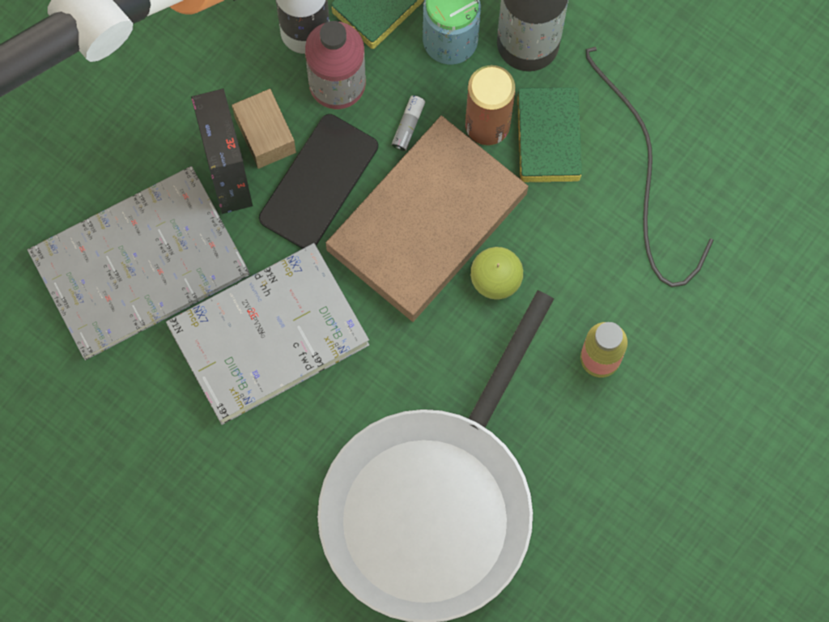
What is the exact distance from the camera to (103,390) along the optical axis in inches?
98.27

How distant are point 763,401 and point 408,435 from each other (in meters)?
0.412

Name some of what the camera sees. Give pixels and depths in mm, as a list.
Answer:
- box (222, 151): 2392 mm
- block (264, 128): 2530 mm

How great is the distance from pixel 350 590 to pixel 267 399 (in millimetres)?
250

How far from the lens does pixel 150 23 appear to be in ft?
8.564

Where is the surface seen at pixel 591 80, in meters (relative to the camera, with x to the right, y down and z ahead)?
(0.212, -0.276, 2.594)

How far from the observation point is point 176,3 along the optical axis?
2.316 metres

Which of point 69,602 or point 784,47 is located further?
point 784,47

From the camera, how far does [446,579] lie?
8.002ft

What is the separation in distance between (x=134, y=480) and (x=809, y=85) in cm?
92.8

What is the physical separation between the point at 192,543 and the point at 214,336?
23.7cm

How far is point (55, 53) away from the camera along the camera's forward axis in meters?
2.157

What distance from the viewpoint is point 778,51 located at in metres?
2.605

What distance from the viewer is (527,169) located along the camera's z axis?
99.86 inches

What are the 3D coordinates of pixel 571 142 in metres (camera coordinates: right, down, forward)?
(0.185, -0.199, 2.545)

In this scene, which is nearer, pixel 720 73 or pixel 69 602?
pixel 69 602

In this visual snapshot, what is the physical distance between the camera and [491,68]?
245.5 centimetres
